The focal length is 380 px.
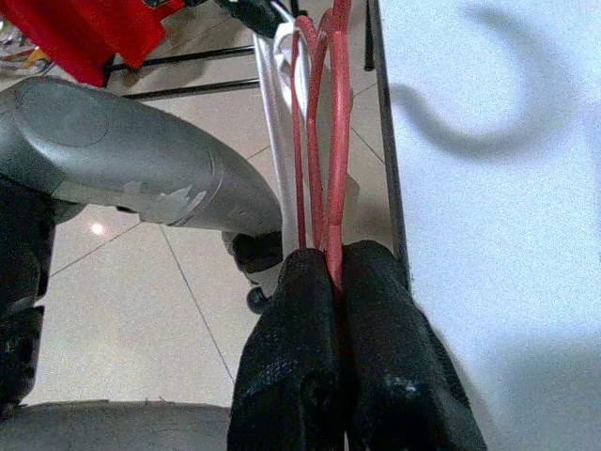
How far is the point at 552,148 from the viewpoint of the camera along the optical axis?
107 mm

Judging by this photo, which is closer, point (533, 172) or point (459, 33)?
point (533, 172)

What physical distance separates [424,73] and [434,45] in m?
0.012

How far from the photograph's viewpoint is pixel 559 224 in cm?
9.8

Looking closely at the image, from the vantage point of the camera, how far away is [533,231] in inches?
3.86

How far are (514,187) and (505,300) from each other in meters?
0.032

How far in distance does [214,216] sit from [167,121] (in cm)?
10.9

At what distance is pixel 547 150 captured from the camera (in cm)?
10.7

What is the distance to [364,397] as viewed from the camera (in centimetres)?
5.8

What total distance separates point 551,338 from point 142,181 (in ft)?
0.984

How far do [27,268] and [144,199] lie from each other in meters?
0.105

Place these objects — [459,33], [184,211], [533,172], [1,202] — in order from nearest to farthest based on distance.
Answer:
[533,172], [459,33], [1,202], [184,211]

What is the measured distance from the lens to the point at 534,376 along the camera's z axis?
0.085 meters

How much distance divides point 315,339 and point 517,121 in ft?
0.311

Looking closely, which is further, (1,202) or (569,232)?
(1,202)

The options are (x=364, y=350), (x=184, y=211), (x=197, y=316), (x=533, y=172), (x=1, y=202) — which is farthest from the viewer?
(x=197, y=316)

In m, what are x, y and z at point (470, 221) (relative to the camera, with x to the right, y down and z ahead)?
(0.045, 0.000, 0.101)

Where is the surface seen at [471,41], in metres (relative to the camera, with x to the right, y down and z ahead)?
(0.058, -0.061, 0.127)

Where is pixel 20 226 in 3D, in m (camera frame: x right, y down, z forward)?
(-0.182, 0.003, 0.245)

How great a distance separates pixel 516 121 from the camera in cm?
11.3

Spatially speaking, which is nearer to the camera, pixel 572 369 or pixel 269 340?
pixel 269 340

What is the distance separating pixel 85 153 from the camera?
0.274 meters

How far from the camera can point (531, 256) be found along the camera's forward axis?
9.6cm
